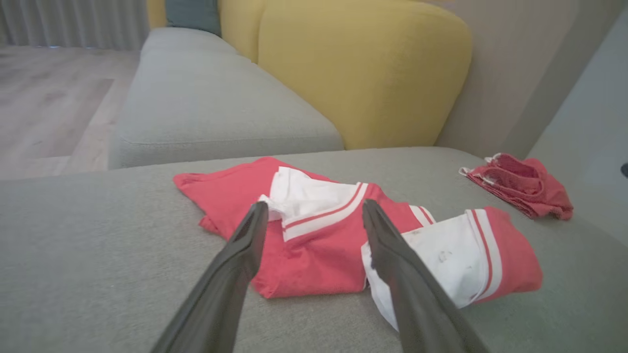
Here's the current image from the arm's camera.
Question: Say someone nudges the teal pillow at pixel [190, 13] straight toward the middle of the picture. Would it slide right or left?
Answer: right

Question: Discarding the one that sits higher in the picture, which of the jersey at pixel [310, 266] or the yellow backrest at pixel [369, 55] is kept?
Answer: the jersey

